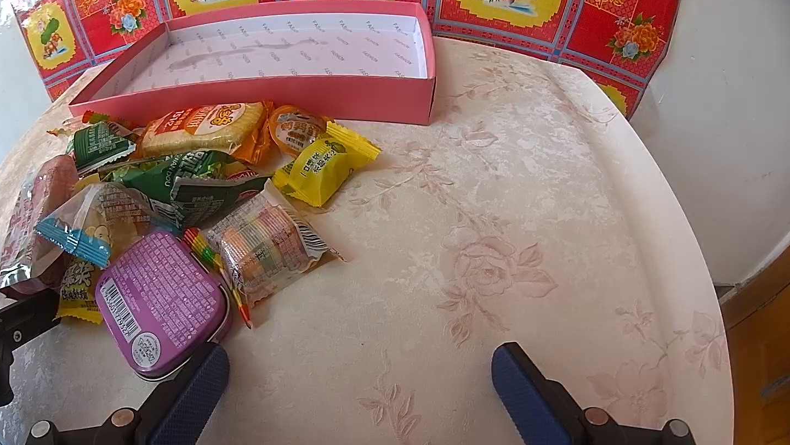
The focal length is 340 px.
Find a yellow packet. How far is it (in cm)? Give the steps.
Position in the image: (313, 176)
Endpoints: (307, 146), (342, 183)
Span in the image = √((342 − 307)² + (183 − 146)²) = 51 px
True span ≈ 2.4 cm
Depth = focal length × true span / span in the image = 340 × 2.4 / 51 = 16.0 cm
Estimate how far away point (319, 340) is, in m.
0.12
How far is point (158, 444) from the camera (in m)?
0.06
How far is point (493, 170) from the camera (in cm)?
17.0
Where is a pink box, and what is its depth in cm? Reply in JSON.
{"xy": [359, 60], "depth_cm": 23.7}
